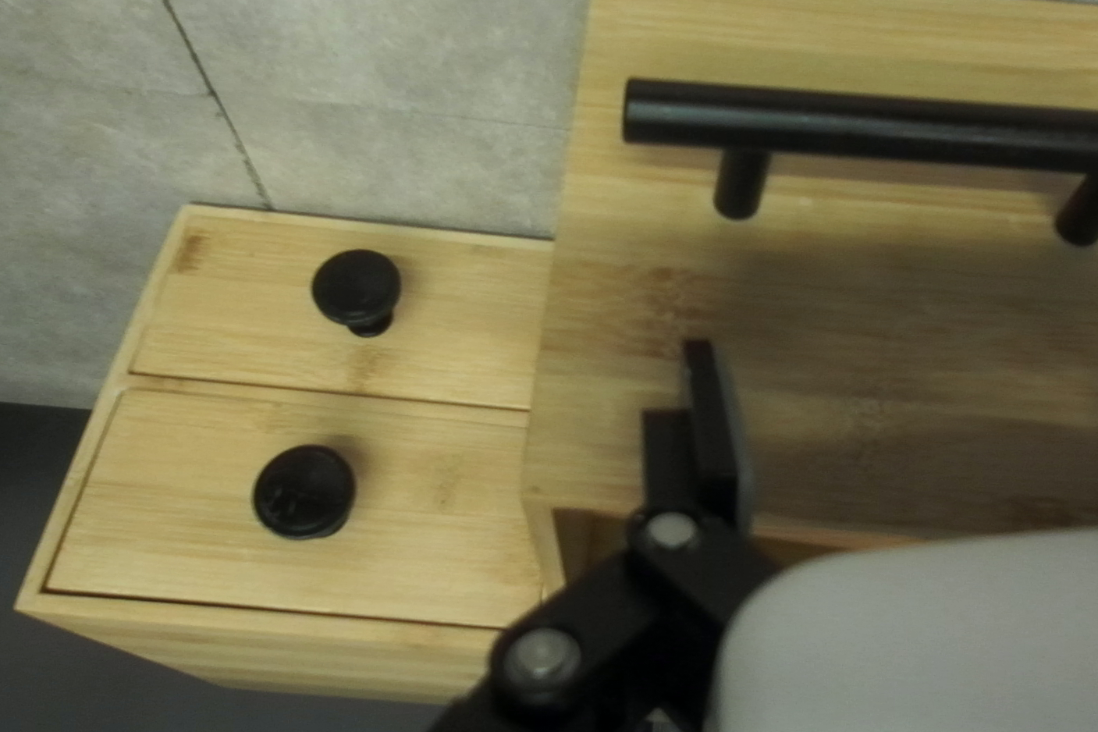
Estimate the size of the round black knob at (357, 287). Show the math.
Real span ≈ 3.0 cm
Opposite edges: (320, 266), (393, 308)
Span in pixels = √((393 - 320)² + (308 - 266)²) = 84 px
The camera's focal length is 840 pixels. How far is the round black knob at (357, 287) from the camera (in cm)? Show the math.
Distance = focal length × real span / span in pixels = 840 × 3.0 / 84 = 30.0 cm
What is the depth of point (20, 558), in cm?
54.7
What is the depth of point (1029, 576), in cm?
7.9
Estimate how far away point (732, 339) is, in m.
0.175
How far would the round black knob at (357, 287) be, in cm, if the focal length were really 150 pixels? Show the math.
Distance = focal length × real span / span in pixels = 150 × 3.0 / 84 = 5.4 cm
